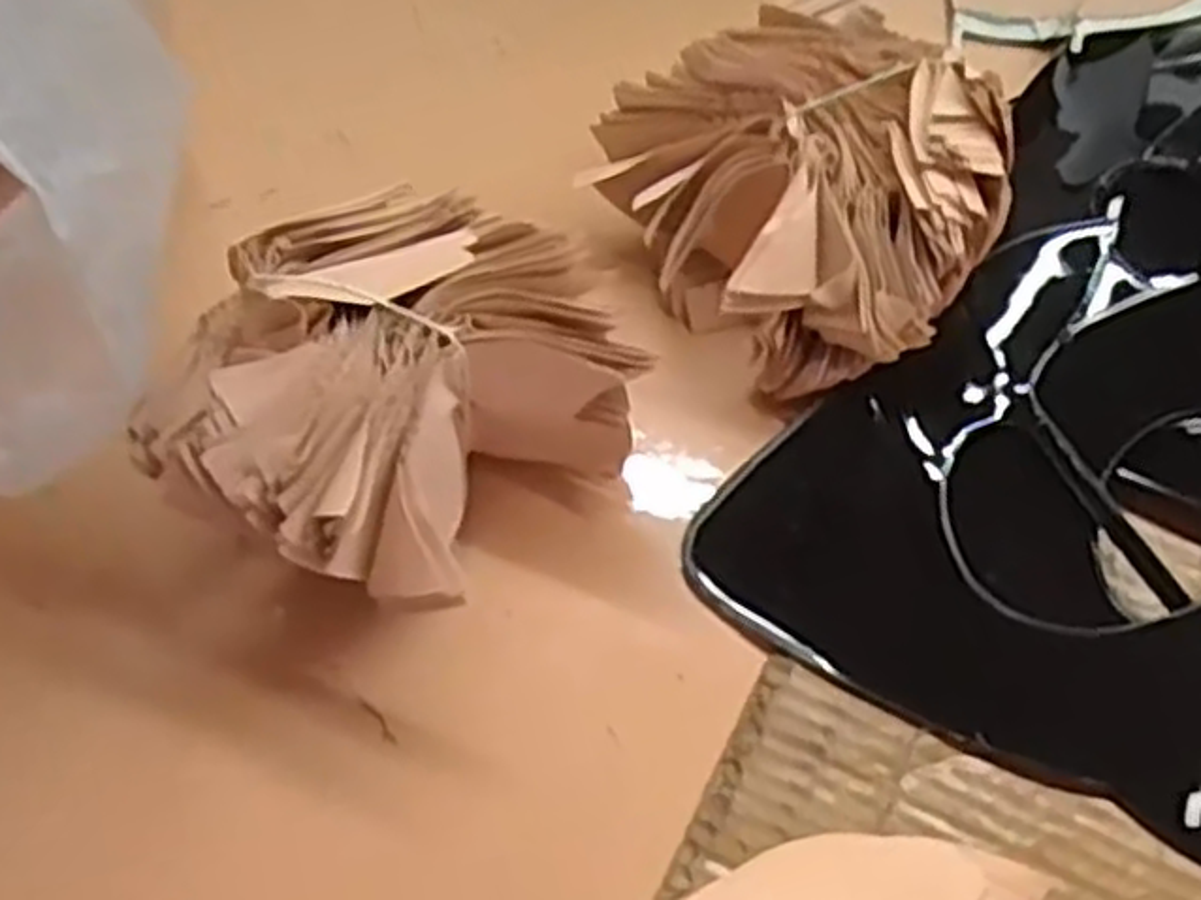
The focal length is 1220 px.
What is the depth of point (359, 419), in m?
0.395
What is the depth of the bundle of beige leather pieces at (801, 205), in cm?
48.5
